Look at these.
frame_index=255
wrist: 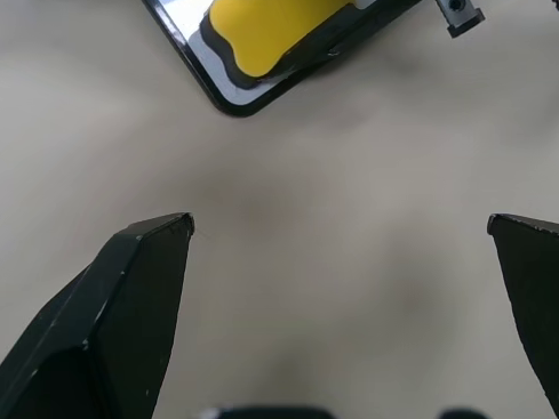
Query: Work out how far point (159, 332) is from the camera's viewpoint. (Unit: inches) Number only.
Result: 3.3
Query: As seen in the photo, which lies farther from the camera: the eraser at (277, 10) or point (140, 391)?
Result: eraser at (277, 10)
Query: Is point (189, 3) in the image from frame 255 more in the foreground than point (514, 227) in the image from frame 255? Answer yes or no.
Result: No.
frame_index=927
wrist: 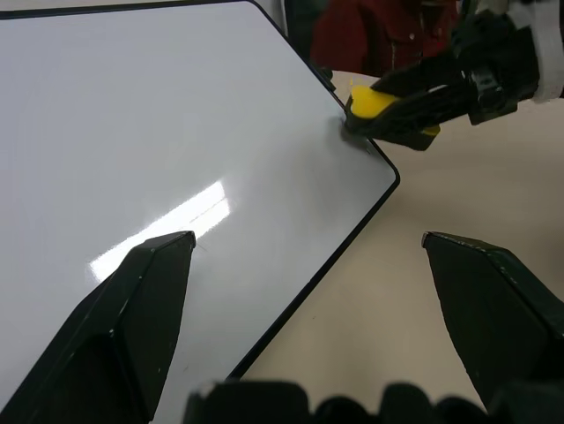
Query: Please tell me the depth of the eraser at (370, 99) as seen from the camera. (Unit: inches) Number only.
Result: 10.0
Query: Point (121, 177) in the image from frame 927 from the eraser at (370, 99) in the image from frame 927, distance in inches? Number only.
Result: 7.1
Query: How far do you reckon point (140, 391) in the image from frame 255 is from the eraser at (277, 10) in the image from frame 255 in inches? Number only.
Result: 5.6
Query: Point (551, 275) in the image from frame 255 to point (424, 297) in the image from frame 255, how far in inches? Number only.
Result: 2.8
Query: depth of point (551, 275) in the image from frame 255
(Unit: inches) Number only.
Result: 3.1
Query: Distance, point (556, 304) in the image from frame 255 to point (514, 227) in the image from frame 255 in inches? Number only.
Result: 0.8
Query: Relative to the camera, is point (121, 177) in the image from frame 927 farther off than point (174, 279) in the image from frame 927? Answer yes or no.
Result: Yes.
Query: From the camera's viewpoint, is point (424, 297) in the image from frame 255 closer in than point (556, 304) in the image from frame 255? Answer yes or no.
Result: No.
